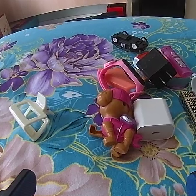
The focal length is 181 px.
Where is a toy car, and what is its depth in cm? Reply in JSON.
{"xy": [130, 39], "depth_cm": 31.9}
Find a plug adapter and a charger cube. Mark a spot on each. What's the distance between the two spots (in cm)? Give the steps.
Plug adapter: at (158, 67), depth ≈ 23.3 cm
Charger cube: at (154, 119), depth ≈ 18.7 cm
Difference in the image plane ≈ 7.3 cm
Depth difference = 23.3 − 18.7 = 4.6 cm
Total distance = √(difference in the image plane² + depth difference²) = √(7.3² + 4.6²) = 8.6 cm
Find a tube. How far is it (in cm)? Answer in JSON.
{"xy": [176, 59], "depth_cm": 25.7}
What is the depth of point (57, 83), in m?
0.284
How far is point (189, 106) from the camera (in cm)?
21.0
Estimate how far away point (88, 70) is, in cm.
30.0
